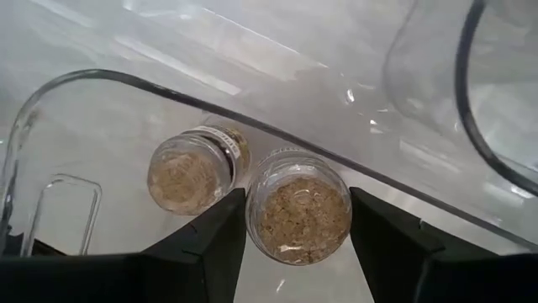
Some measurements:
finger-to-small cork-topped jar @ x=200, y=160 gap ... 49 mm
